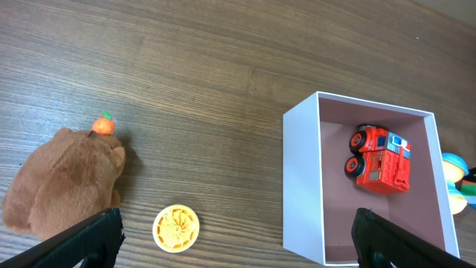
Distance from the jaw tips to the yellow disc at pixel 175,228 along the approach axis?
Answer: Approx. 0.125m
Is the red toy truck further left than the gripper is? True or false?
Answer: False
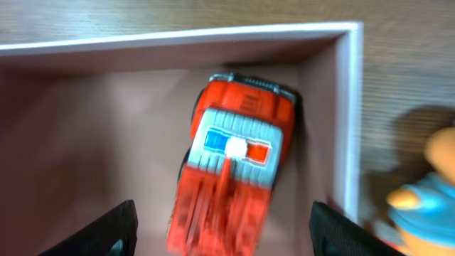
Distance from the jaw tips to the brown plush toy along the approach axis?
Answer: Approx. 0.041m
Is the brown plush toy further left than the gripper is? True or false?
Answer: False
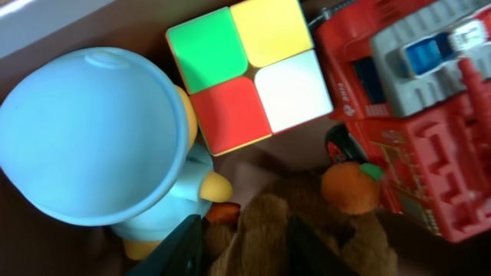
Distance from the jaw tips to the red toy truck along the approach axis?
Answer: Approx. 0.006m
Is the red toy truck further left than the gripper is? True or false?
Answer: False
